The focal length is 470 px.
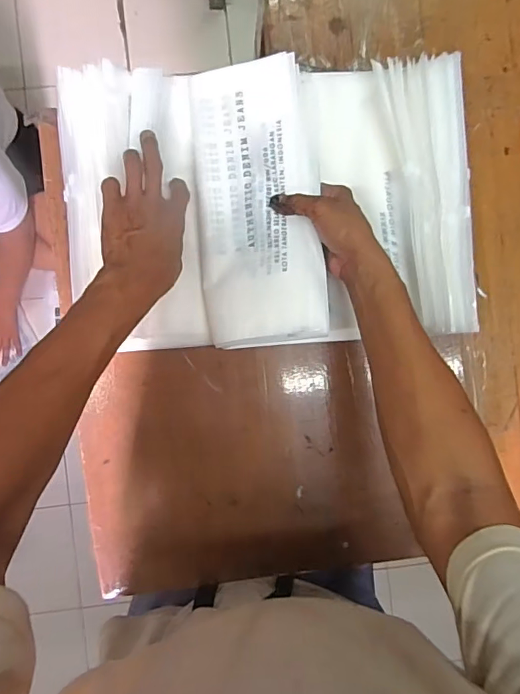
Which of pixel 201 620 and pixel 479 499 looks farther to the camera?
pixel 201 620

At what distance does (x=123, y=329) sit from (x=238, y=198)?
208 mm

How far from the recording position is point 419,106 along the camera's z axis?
0.512 metres

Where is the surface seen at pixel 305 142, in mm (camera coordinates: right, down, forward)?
(49, -221, 513)

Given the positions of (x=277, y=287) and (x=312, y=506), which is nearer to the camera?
(x=277, y=287)

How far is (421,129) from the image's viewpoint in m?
0.515

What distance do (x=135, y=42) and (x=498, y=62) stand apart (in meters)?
1.086

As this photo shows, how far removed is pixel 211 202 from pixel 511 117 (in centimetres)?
38.9

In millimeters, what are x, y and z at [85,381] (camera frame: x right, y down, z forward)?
(-145, 29, 395)

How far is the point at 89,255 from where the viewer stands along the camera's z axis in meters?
0.512

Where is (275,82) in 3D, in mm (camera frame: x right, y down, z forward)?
(17, -280, 502)

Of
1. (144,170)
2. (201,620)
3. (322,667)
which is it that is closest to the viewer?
(322,667)

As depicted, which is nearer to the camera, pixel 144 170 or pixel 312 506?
pixel 144 170

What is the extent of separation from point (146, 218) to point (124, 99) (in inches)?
6.52

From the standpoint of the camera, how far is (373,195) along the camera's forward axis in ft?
1.802

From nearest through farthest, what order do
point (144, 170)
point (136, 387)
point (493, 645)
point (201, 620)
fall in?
point (493, 645) → point (201, 620) → point (144, 170) → point (136, 387)

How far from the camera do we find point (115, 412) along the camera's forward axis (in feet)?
1.835

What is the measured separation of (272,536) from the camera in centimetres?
56.4

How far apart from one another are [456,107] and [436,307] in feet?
0.712

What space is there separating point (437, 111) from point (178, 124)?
0.946 feet

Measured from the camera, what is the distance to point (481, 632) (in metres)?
0.299

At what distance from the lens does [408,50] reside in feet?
1.915

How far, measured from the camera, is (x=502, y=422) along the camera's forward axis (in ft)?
1.937
